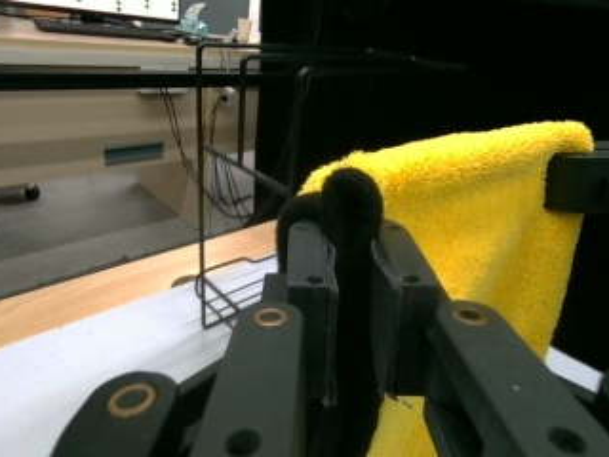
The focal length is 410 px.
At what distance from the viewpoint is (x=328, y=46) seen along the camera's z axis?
136.3 centimetres

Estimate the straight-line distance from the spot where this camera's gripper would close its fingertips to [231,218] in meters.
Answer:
1.764

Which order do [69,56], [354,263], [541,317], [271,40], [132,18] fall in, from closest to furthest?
[354,263], [541,317], [69,56], [271,40], [132,18]

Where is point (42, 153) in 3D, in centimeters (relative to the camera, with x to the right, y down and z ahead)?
(-80.9, -23.3, 126.3)

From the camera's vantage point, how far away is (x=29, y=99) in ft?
3.862

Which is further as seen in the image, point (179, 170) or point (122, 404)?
point (179, 170)

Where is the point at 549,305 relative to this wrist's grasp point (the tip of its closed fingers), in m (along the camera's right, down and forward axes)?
(0.101, 0.027, 0.072)

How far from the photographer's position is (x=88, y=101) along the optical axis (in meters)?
1.284

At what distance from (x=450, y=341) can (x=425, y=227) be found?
0.069 meters

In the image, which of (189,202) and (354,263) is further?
(189,202)

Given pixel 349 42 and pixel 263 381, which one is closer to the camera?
pixel 263 381

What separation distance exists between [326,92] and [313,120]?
0.354 ft

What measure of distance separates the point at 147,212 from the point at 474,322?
1.944m

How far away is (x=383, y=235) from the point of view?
0.095m

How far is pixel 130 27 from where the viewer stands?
1525 millimetres

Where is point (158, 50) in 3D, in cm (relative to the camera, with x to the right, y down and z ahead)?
(-47.6, -58.2, 134.1)

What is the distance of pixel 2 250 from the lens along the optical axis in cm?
146.7

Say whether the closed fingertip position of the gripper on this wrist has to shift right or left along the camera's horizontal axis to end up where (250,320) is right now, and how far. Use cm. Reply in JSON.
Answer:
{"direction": "left", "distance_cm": 1.8}

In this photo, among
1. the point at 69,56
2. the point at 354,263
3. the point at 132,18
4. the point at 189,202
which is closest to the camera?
the point at 354,263

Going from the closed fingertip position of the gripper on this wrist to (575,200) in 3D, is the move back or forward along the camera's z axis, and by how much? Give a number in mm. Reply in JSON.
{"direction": "forward", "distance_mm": 50}

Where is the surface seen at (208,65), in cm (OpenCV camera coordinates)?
(-34.7, -58.8, 148.5)

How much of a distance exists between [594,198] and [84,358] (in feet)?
1.257

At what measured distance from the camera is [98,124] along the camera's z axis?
1.332 metres

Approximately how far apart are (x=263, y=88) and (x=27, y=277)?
3.340 ft

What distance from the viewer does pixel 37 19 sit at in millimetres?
1321

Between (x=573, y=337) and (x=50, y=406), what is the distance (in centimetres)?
128.1

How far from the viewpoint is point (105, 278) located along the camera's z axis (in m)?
0.488
